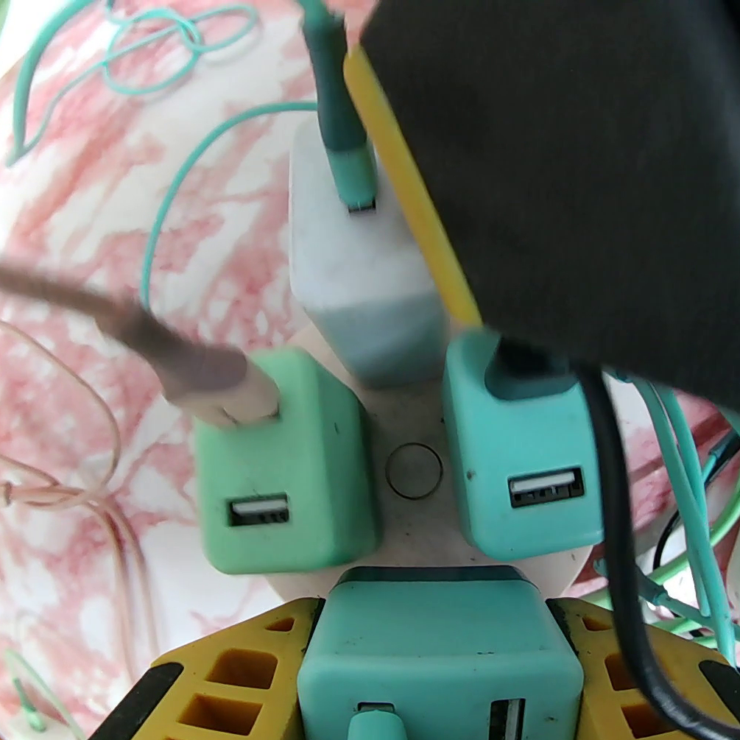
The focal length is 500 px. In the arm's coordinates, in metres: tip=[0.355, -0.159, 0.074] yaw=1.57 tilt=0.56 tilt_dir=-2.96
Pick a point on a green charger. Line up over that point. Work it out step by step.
Green charger: at (284, 488)
Spot straight below the gripper: (410, 608)
Gap right in the picture: about -0.018 m
Gap up in the picture: about 0.027 m
Picture right, in the arm's axes = (cos(yaw), sin(yaw)) = (cos(1.57), sin(1.57)) = (0.001, 1.000)
Picture up, in the arm's axes = (-sin(yaw), cos(yaw)) = (-1.000, 0.001)
Move = gap right * picture right + gap up * picture up = -0.018 * (0.001, 1.000) + 0.027 * (-1.000, 0.001) = (-0.027, -0.018) m
Goal = tip + move = (0.355, -0.159) + (-0.027, -0.018) = (0.328, -0.177) m
Length of the move = sqrt((-0.027)^2 + (-0.018)^2) = 0.032 m
Lined up to begin with (within 0.02 m)? 0.032 >= 0.02, so no
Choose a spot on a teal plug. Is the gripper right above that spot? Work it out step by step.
Teal plug: at (323, 29)
Spot straight below the gripper: (410, 608)
Gap right in the picture: about -0.007 m
Gap up in the picture: about 0.089 m
Picture right, in the arm's axes = (cos(yaw), sin(yaw)) = (cos(1.57), sin(1.57)) = (0.001, 1.000)
Picture up, in the arm's axes = (-sin(yaw), cos(yaw)) = (-1.000, 0.001)
Move = gap right * picture right + gap up * picture up = -0.007 * (0.001, 1.000) + 0.089 * (-1.000, 0.001) = (-0.089, -0.007) m
Goal = tip + move = (0.355, -0.159) + (-0.089, -0.007) = (0.266, -0.166) m
Length of the move = sqrt((-0.089)^2 + (-0.007)^2) = 0.089 m
Lined up (within 0.02 m)? 0.089 >= 0.02, so no
